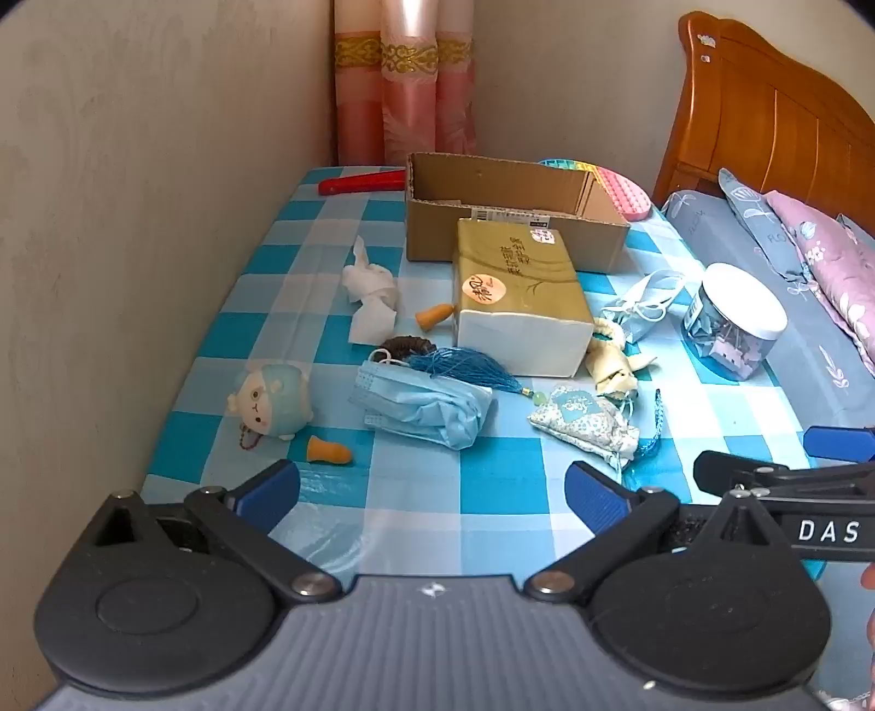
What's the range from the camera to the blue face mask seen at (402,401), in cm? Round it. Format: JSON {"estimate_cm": 25}
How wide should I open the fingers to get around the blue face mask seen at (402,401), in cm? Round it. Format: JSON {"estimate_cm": 4}
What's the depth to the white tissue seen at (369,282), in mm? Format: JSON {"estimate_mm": 323}
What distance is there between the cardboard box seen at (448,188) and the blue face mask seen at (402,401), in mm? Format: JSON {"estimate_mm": 322}
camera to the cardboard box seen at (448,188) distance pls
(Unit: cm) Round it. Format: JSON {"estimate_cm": 46}
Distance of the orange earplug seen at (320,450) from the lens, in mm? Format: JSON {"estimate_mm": 240}
